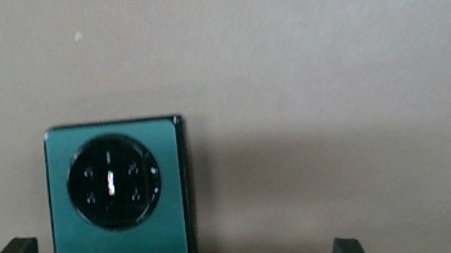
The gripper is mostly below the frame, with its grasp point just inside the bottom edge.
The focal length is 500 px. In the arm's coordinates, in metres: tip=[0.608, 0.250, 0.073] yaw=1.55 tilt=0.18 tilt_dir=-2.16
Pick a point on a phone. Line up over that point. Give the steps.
Phone: at (120, 188)
Where the gripper would land: (222, 188)
Error right in the picture ~ -0.047 m
Error up in the picture ~ 0.002 m
Picture right, in the arm's axes = (cos(yaw), sin(yaw)) = (cos(1.55), sin(1.55)) = (0.021, 1.000)
Picture up, in the arm's axes = (-sin(yaw), cos(yaw)) = (-1.000, 0.021)
Move = error right * picture right + error up * picture up = -0.047 * (0.021, 1.000) + 0.002 * (-1.000, 0.021) = (-0.003, -0.047) m
Goal = tip + move = (0.608, 0.250) + (-0.003, -0.047) = (0.605, 0.203) m
Length of the move = sqrt((-0.003)**2 + (-0.047)**2) = 0.047 m
Lined up already (within 0.02 m)? 0.047 >= 0.02, so no
